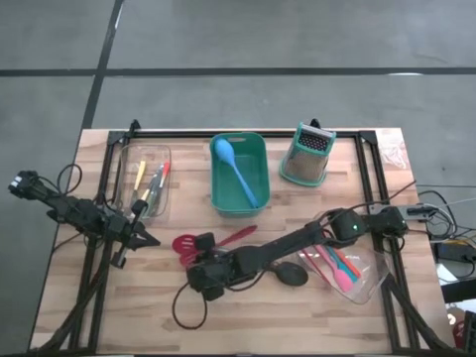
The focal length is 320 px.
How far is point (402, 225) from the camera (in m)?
0.893
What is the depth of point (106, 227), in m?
0.831
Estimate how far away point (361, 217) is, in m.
0.795
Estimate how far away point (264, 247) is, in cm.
75.4
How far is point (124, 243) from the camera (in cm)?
82.4
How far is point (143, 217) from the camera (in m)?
0.900
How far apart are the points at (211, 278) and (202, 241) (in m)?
0.145
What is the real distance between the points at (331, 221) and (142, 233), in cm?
48.8
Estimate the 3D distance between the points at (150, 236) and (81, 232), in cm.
22.3
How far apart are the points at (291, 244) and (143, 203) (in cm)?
40.8
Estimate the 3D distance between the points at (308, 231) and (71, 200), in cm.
63.3
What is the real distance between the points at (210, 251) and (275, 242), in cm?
24.0
